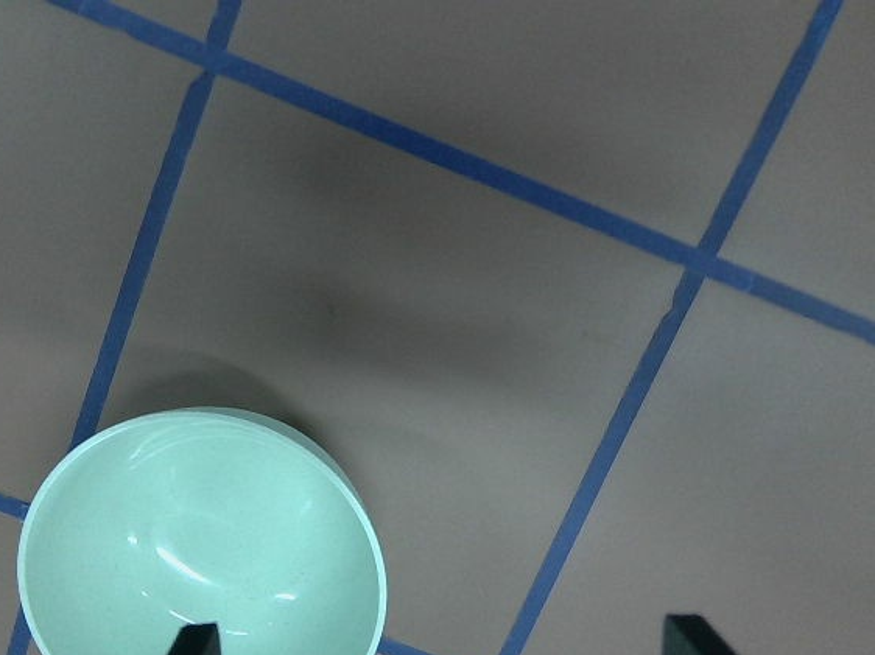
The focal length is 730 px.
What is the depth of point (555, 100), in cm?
31.5
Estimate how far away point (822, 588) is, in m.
0.357
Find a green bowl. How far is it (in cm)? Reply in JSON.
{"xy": [203, 574], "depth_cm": 35.4}
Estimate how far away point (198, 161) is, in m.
0.318
